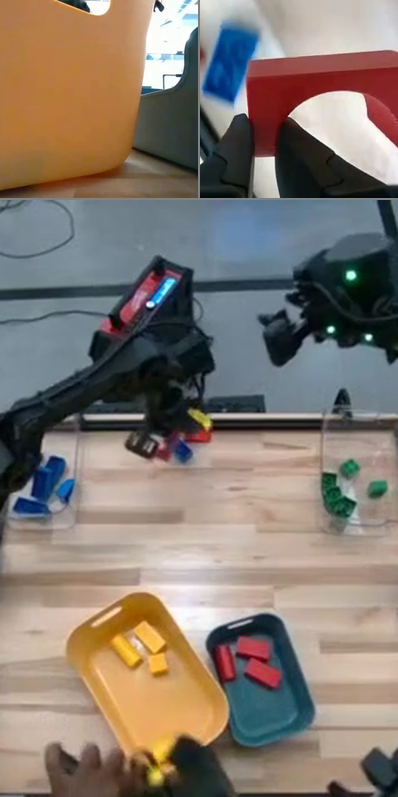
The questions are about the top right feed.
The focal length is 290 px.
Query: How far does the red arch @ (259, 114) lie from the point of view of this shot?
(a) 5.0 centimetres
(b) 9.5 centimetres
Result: (b) 9.5 centimetres
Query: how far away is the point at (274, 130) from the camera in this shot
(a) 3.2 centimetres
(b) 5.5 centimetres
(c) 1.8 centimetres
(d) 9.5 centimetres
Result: (d) 9.5 centimetres
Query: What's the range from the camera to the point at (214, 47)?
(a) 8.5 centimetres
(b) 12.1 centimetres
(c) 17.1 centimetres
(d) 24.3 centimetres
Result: (d) 24.3 centimetres
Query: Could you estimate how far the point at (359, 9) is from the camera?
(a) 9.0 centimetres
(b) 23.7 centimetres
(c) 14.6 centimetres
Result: (b) 23.7 centimetres
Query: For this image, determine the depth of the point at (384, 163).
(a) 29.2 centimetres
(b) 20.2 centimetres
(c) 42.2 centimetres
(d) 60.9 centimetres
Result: (a) 29.2 centimetres
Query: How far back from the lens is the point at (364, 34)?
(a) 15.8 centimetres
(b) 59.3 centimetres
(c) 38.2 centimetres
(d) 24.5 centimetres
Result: (d) 24.5 centimetres
